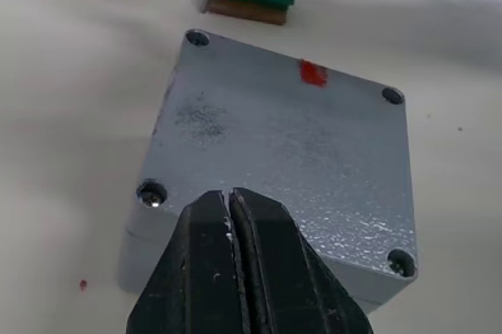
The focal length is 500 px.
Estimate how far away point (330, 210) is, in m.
0.132
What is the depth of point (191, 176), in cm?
13.0
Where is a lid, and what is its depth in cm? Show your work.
Location: (282, 134)
Edge pixels: (159, 114), (411, 189)
Apparent size = √((411 - 159)² + (189 - 114)²) = 263 px
Physical size ≈ 7.4 cm
Distance = focal length · physical size / apparent size = 500 · 7.4 / 263 = 14.1 cm
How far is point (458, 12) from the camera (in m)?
0.293
